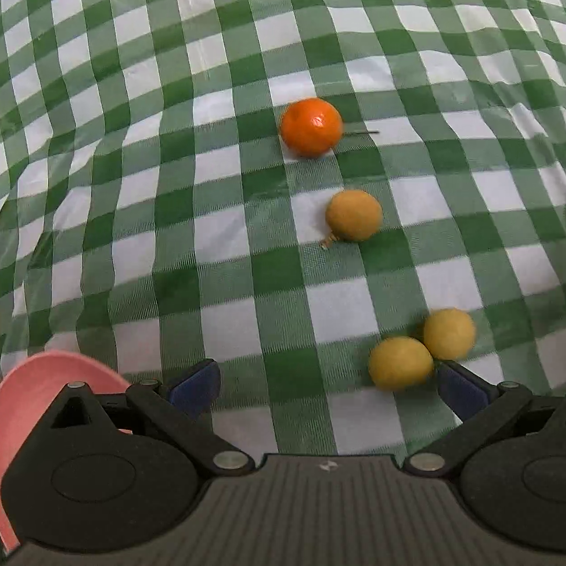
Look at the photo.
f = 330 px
If the arm adds an item to the right end of the row formed by the orange at (311, 126) and the yellow-green fruit at (401, 361), which one does it go next to, the yellow-green fruit at (401, 361) or the orange at (311, 126)?
A. the yellow-green fruit
B. the orange
A
In the camera image, which way should you move to go from the yellow-green fruit at (401, 361) toward the orange at (311, 126), right or left?
A. left
B. right
A
